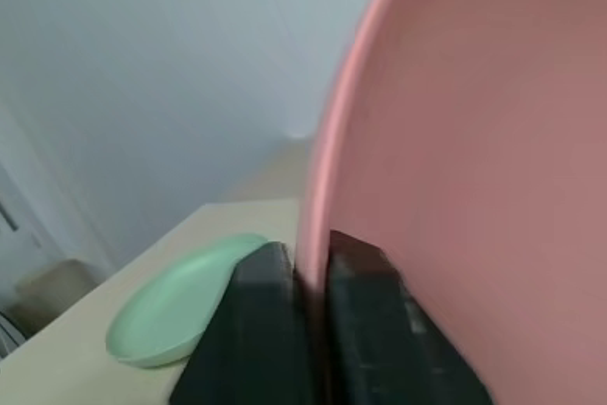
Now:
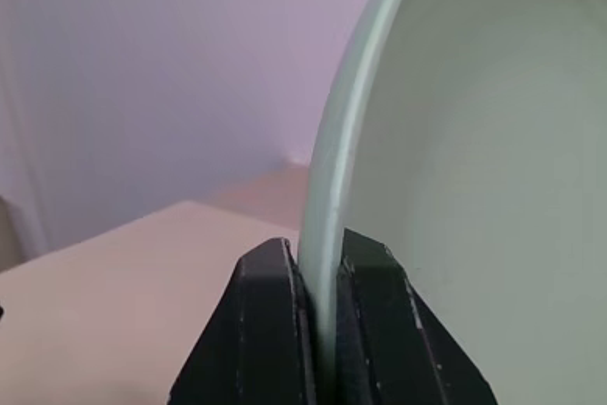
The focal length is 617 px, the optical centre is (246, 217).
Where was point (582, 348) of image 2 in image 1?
hidden
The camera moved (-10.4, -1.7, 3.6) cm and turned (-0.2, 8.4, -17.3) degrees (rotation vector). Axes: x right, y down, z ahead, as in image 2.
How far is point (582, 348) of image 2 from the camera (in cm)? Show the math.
Match in image 1: hidden, so can't triangulate
Depth ≈ 15.6 cm
